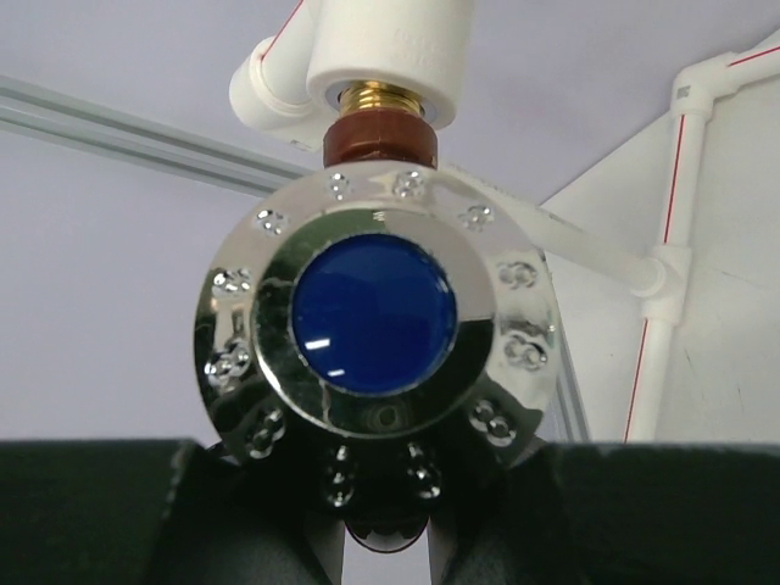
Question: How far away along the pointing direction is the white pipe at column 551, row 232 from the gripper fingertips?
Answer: approximately 16.2 centimeters

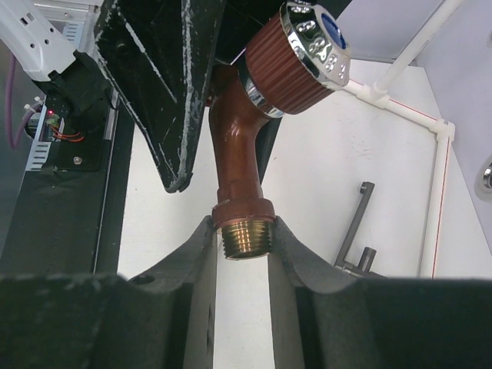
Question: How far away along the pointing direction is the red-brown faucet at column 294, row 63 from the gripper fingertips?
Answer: approximately 2.1 centimeters

